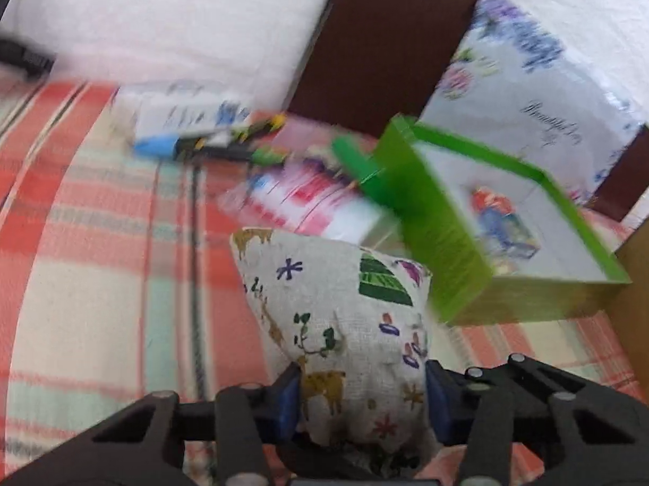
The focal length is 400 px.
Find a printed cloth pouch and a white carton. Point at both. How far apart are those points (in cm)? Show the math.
Printed cloth pouch: pixel (342, 307), depth ~ 14.2 cm
White carton: pixel (150, 109), depth ~ 26.6 cm
Gap in the image plane ~ 21.9 cm
Depth gap = 26.6 - 14.2 = 12.4 cm
Total distance = sqrt(gap in the image plane**2 + depth gap**2) = sqrt(21.9**2 + 12.4**2) = 25.2 cm
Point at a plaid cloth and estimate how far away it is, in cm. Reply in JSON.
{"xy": [94, 281], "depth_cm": 19.8}
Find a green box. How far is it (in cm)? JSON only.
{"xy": [413, 155], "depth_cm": 34.5}
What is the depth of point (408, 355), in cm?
13.4
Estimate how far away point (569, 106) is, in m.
0.540
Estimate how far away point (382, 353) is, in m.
0.132
